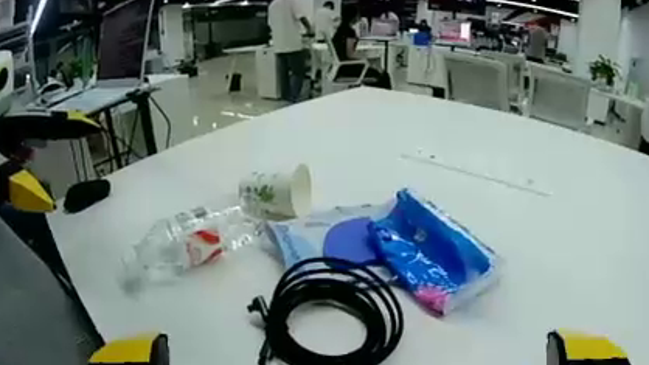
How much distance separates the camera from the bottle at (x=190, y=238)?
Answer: 320mm.
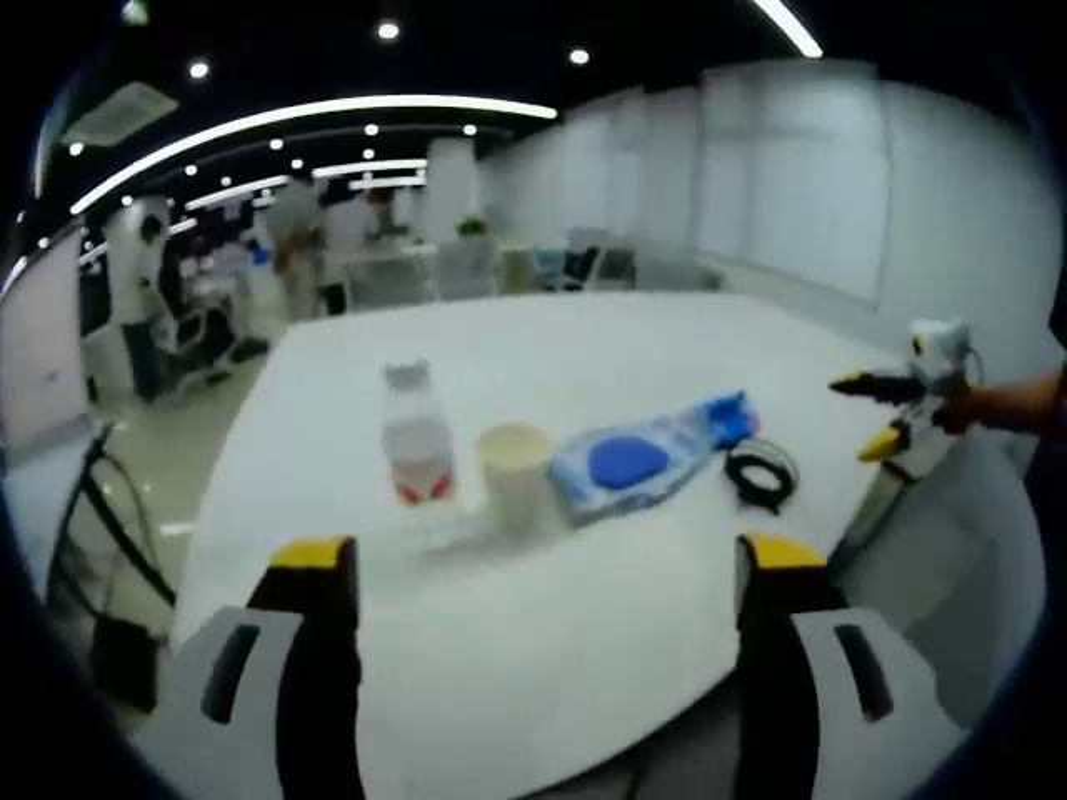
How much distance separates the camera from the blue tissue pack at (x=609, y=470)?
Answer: 395mm.
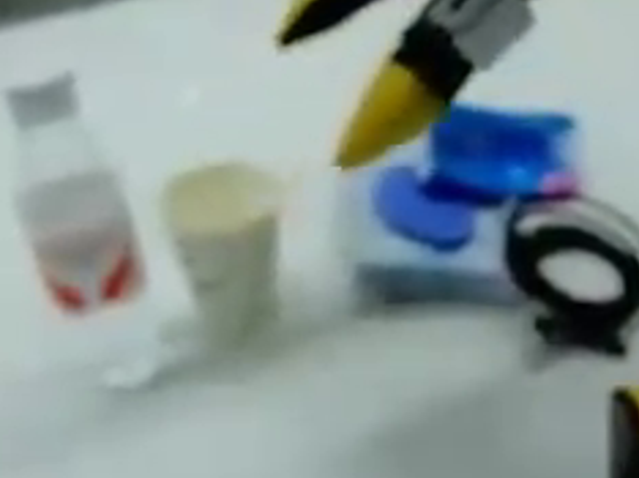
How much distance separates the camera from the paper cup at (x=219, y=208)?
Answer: 311mm.
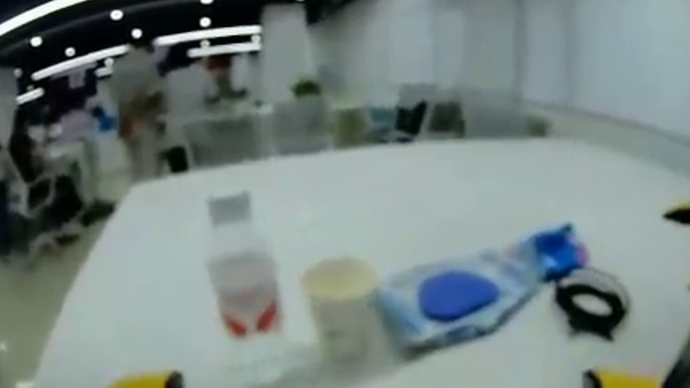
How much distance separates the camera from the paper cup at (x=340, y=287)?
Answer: 299mm.
